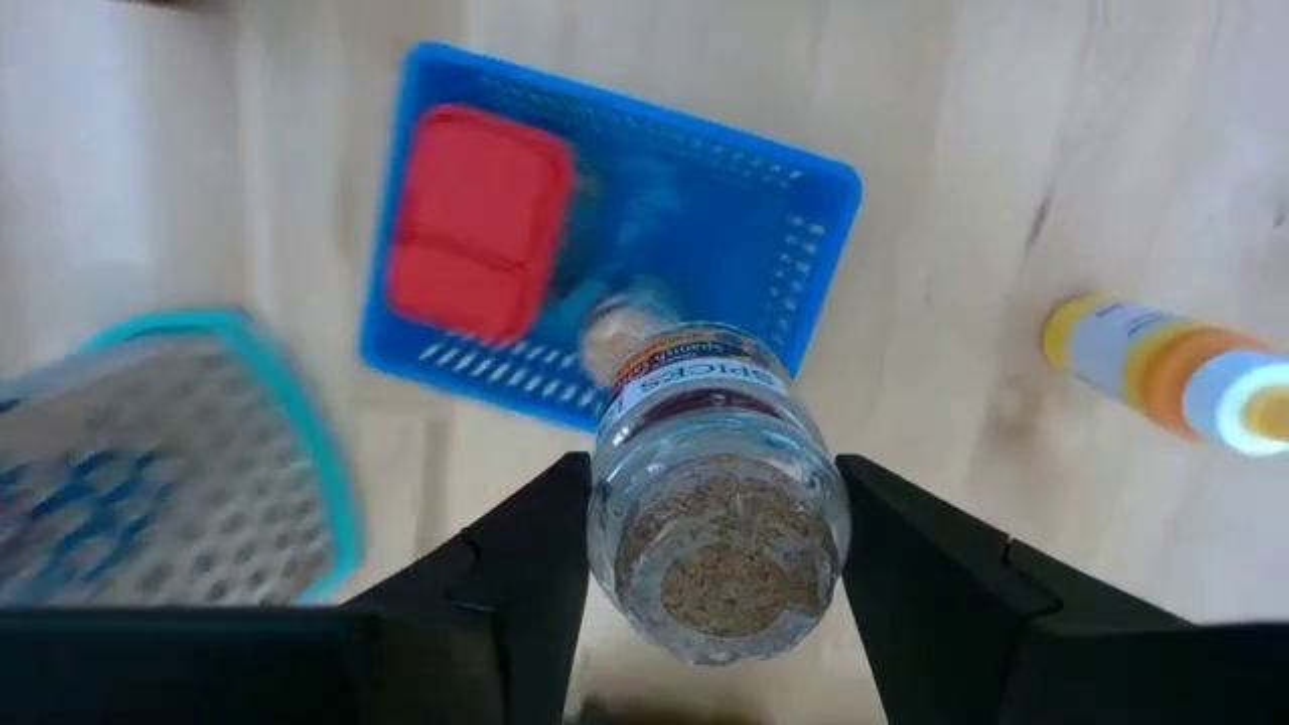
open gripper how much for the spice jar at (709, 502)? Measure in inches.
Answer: around 1.4 in
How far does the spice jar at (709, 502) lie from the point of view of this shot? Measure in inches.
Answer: around 3.3 in
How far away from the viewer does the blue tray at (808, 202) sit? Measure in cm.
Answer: around 23.9 cm
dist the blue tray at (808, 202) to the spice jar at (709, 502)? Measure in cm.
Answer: around 18.0 cm
